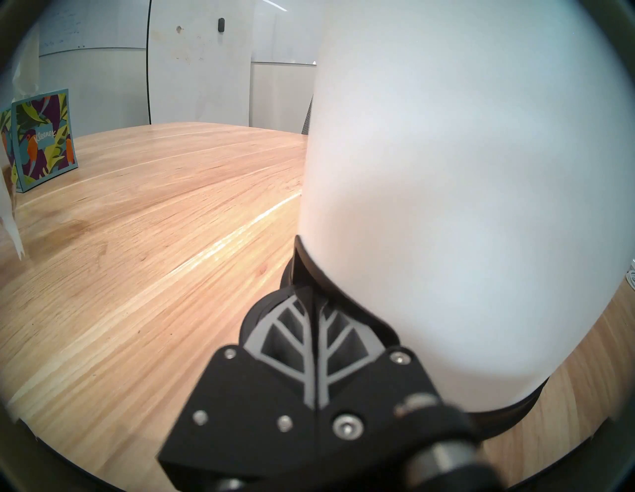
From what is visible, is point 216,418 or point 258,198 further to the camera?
point 258,198

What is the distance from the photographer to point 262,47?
7.925 feet

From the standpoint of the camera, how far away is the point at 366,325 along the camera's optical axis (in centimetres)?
8.3

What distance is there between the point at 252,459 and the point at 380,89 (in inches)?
3.68

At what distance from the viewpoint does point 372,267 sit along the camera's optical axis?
0.254ft

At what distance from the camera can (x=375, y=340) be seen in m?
0.075

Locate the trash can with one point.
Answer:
(463, 205)

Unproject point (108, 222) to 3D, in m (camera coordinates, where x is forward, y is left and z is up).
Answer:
(0.196, 0.188, 0.016)

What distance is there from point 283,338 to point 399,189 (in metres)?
0.060

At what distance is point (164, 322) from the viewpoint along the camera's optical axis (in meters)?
0.120

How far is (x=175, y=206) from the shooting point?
0.238 m

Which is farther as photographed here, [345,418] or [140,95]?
[140,95]

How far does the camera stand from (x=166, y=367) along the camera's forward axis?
99 millimetres

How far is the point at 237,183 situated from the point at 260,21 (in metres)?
3.088

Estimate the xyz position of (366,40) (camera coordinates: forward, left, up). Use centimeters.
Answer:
(6.1, -1.5, 5.7)

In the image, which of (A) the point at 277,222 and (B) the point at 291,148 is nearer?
(A) the point at 277,222

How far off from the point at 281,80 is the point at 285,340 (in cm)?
303.1

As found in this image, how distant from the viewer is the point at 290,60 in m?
2.381
